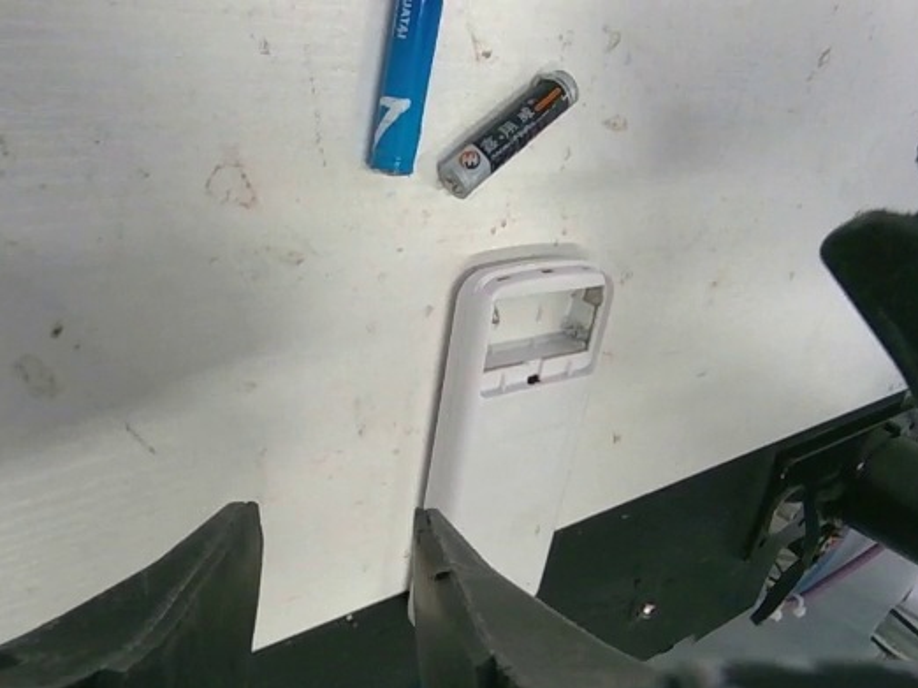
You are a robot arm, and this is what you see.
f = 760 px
Input: Scanning upward from the bottom edge of the image, which of the dark battery at (510,132) or the remote control at (516,423) do you hit first?
Output: The remote control.
Input: If this picture were rotated 90 degrees counterclockwise, which of the remote control at (516,423) or the blue battery at (405,81) would be further left?
Output: The blue battery.
Input: Would at least one of these be false in the camera view: 'the remote control at (516,423) is right of the gripper', 'the gripper is left of the remote control at (516,423)'?
Output: No.
